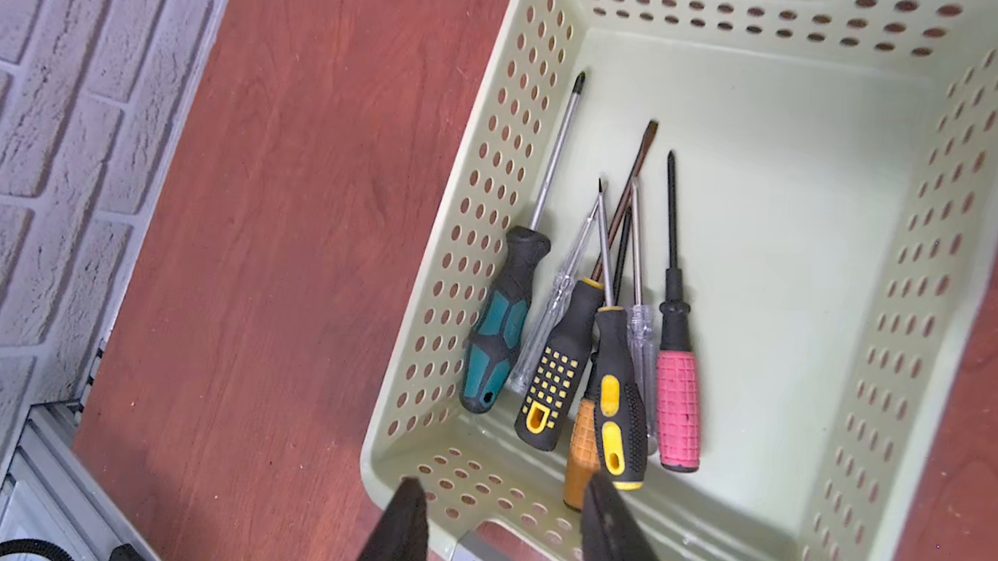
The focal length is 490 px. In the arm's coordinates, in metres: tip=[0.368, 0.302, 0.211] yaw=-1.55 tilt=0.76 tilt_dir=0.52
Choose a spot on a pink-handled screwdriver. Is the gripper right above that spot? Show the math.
Pink-handled screwdriver: at (676, 395)
Where the gripper would land: (658, 396)
Gap right in the picture ≈ 0.010 m
Gap up in the picture ≈ 0.001 m
Picture right, in the arm's axes = (cos(yaw), sin(yaw)) = (cos(-1.55), sin(-1.55)) = (0.021, -1.000)
Picture up, in the arm's axes = (-sin(yaw), cos(yaw)) = (1.000, 0.021)
Move = gap right × picture right + gap up × picture up = 0.010 × (0.021, -1.000) + 0.001 × (1.000, 0.021) = (0.001, -0.010) m
Goal = tip + move = (0.368, 0.302) + (0.001, -0.010) = (0.369, 0.292) m
Length of the move = √(0.001² + (-0.010)²) = 0.010 m
Lined up (within 0.02 m)? 0.010 < 0.02, so yes
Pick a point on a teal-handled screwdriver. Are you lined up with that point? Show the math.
Teal-handled screwdriver: at (504, 328)
Where the gripper would land: (658, 396)
Gap right in the picture ≈ -0.086 m
Gap up in the picture ≈ 0.033 m
Picture right, in the arm's axes = (cos(yaw), sin(yaw)) = (cos(-1.55), sin(-1.55)) = (0.021, -1.000)
Picture up, in the arm's axes = (-sin(yaw), cos(yaw)) = (1.000, 0.021)
Move = gap right × picture right + gap up × picture up = -0.086 × (0.021, -1.000) + 0.033 × (1.000, 0.021) = (0.031, 0.087) m
Goal = tip + move = (0.368, 0.302) + (0.031, 0.087) = (0.399, 0.389) m
Length of the move = √(0.031² + 0.087²) = 0.092 m
Lined up (within 0.02 m)? 0.092 ≥ 0.02, so no
